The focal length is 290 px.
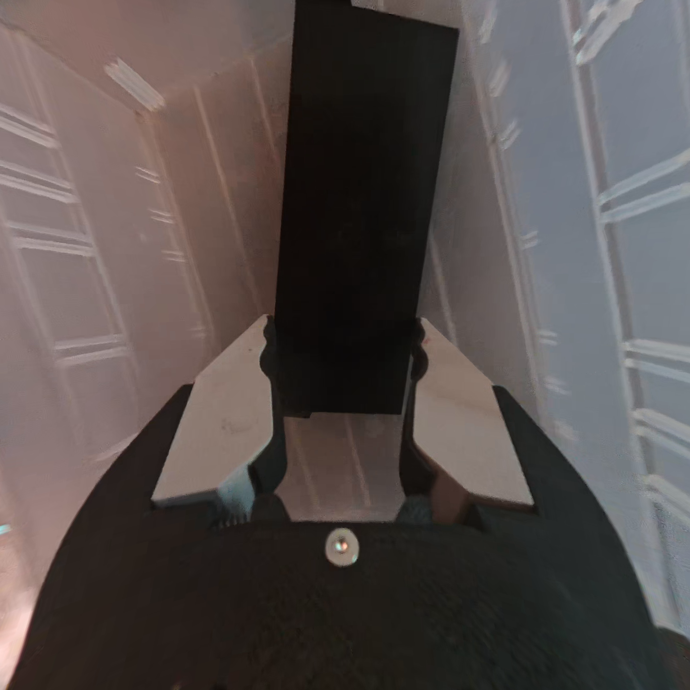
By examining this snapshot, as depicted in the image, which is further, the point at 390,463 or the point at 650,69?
the point at 390,463

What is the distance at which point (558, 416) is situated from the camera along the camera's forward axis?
147 millimetres

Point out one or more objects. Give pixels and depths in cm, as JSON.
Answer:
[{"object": "long flat black box", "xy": [366, 179], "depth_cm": 12.4}]

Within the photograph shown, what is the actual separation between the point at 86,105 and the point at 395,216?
160mm

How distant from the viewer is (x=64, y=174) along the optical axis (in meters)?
0.127

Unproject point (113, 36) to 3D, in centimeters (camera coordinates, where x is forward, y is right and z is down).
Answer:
(13.3, -10.6, -14.1)

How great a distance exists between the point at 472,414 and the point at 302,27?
15.4 cm

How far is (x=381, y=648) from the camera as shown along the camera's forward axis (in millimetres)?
40

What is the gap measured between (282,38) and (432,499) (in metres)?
0.215

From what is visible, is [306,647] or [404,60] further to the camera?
[404,60]

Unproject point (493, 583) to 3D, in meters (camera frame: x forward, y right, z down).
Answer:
(0.046, 0.024, 0.038)

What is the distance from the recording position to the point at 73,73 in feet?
0.449

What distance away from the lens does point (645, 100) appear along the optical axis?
70 millimetres

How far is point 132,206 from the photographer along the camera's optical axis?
6.07 inches

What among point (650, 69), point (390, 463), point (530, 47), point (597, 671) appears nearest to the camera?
point (597, 671)

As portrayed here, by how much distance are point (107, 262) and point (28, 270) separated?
1.19 inches

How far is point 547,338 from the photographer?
14.1 centimetres

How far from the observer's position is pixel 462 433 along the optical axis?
75 mm
